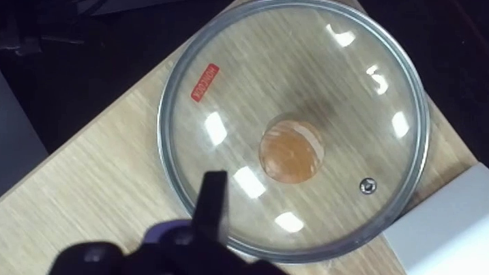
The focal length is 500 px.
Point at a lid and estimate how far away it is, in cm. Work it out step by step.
Location: (293, 109)
Edges: (190, 43), (400, 212)
Size in pixels = √((400 - 190)² + (212 - 43)²) = 270 px
Physical size ≈ 17.8 cm
Depth = focal length × physical size / size in pixels = 500 × 17.8 / 270 = 33.0 cm
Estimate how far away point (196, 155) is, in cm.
34.1
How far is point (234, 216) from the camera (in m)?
0.349
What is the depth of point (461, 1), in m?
1.151
